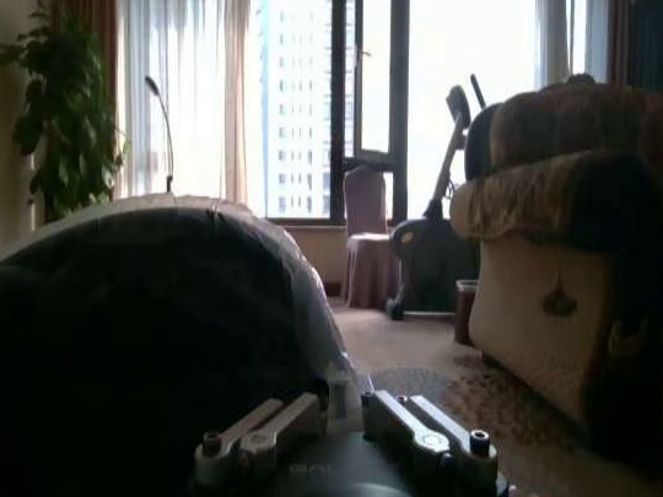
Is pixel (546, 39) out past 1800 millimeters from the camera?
yes
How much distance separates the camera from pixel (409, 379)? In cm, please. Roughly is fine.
168 centimeters
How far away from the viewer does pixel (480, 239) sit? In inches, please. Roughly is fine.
66 inches
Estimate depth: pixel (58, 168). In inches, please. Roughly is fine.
104 inches
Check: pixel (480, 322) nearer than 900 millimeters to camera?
no
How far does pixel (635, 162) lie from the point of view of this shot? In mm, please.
1105 millimeters
